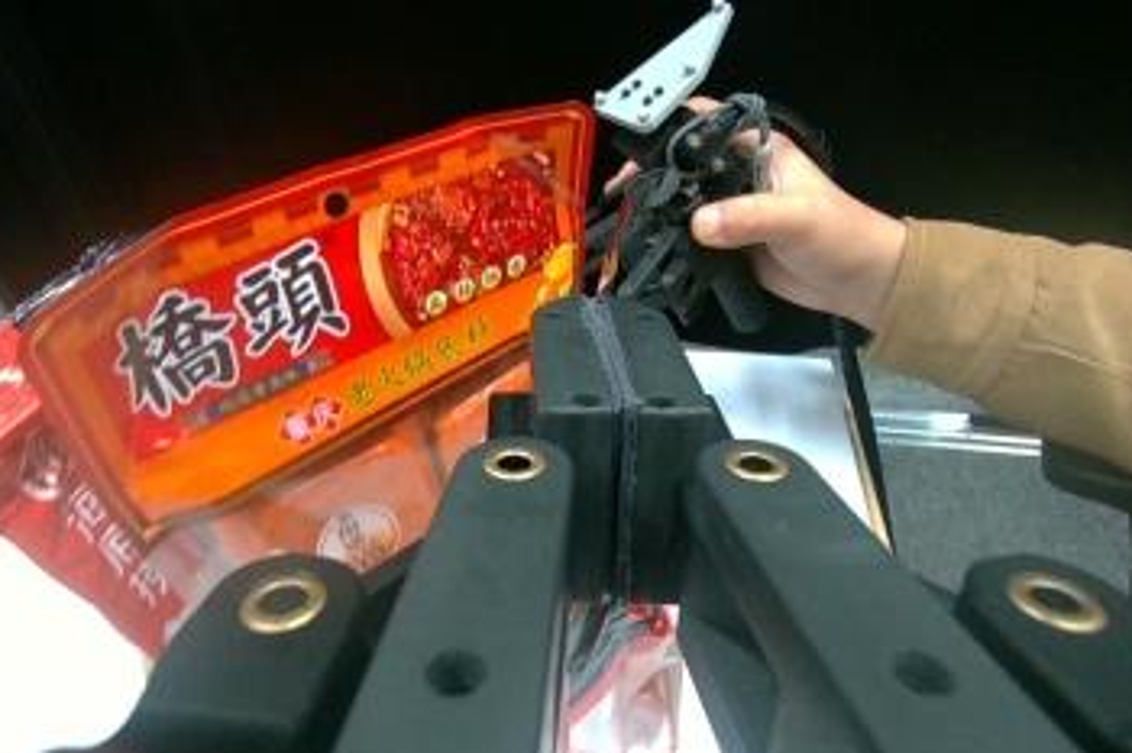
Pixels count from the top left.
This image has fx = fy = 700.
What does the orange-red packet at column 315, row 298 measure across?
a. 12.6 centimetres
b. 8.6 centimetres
b
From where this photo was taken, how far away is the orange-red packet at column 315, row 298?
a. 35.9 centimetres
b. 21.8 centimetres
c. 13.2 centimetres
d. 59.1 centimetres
b
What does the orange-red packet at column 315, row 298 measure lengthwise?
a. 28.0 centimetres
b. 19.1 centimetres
b
